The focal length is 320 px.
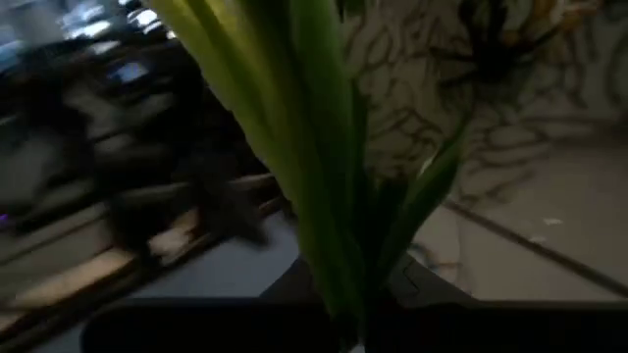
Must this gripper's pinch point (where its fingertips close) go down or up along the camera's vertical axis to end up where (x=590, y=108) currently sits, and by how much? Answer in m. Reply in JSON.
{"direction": "up", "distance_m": 0.492}

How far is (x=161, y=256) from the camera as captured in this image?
70.5cm

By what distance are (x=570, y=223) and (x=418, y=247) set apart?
0.766m

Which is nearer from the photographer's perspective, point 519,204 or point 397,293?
point 397,293

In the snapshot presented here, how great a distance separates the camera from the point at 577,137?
7.102 feet

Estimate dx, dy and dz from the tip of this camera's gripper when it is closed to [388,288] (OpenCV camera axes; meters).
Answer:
(0.005, 0.005, -0.041)

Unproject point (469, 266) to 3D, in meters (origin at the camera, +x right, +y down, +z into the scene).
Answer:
(0.727, 0.417, 1.514)

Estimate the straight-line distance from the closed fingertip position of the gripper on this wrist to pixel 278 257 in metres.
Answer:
0.568

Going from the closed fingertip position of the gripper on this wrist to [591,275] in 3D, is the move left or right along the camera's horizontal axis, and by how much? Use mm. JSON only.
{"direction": "right", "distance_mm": 1166}

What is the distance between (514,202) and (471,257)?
496 millimetres

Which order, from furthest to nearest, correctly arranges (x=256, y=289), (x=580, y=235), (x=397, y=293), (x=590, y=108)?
(x=590, y=108)
(x=580, y=235)
(x=256, y=289)
(x=397, y=293)

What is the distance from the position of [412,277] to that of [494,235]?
182.2 centimetres

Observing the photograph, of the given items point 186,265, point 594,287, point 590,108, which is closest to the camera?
point 186,265

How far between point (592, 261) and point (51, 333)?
1.903 meters

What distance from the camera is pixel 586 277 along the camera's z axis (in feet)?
4.436

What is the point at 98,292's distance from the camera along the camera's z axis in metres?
0.644

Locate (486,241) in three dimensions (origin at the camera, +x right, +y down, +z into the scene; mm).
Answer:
(861, 320, 1614)

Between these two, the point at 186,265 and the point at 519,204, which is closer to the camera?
the point at 186,265

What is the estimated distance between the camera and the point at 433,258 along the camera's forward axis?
62.69 inches

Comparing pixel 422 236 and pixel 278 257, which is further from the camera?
pixel 422 236

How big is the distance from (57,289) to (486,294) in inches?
59.10

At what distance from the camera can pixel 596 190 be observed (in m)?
1.739

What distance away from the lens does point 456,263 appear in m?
1.544

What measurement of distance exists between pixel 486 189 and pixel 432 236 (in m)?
0.522

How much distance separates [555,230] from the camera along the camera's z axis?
1.577 metres

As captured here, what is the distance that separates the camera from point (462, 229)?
1.706 meters

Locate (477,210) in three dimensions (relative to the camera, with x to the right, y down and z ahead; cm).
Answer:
(91.1, 17.9, 180.5)
